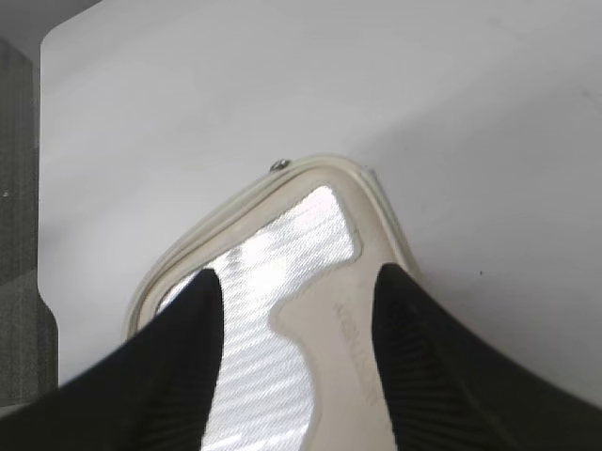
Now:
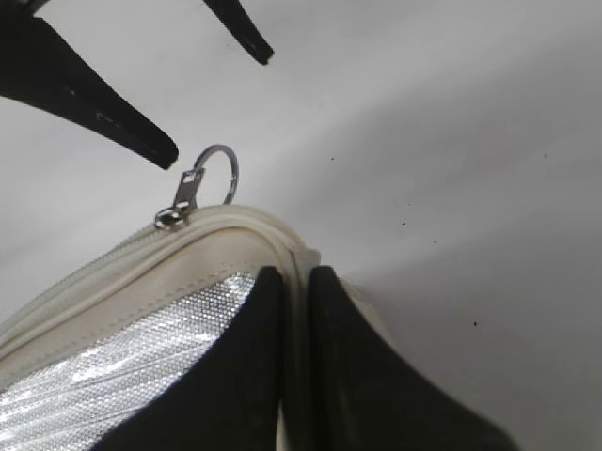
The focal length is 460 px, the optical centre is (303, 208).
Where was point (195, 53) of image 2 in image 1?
[266, 102]
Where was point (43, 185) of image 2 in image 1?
[145, 201]
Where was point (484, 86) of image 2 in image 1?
[483, 119]
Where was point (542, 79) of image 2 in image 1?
[523, 113]
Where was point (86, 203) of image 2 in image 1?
[181, 212]
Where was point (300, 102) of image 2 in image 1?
[349, 134]
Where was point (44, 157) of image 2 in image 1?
[145, 180]
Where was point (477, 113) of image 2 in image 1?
[478, 137]
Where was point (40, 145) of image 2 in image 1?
[142, 172]
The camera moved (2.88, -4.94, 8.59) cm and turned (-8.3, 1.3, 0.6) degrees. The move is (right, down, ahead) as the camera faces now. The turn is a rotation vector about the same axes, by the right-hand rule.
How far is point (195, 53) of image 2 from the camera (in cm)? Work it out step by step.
Match in image 1: (266, 102)
Lens distortion: small
With the camera's turn undone = (266, 102) rotated by (8.3, -1.3, -0.6) degrees = (252, 29)
Shift in x = 252 - 195 = 57 px
Pixels from centre = 252 - 303 = -51 px
Depth = (focal length * move right - pixels from centre * move ahead) / shift = (460 * 2.88 - (-51) * 8.59) / 57 = (1324.8 - (-438.09)) / 57 = 1762.89 / 57 = 30.9 cm
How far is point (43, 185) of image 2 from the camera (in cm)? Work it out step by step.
Match in image 1: (145, 201)
Lens distortion: small
With the camera's turn undone = (145, 201) rotated by (8.3, -1.3, -0.6) degrees = (131, 135)
Shift in x = 131 - 43 = 88 px
Pixels from centre = 131 - 303 = -172 px
Depth = (focal length * move right - pixels from centre * move ahead) / shift = (460 * 2.88 - (-172) * 8.59) / 88 = (1324.8 - (-1477.48)) / 88 = 2802.28 / 88 = 31.8 cm
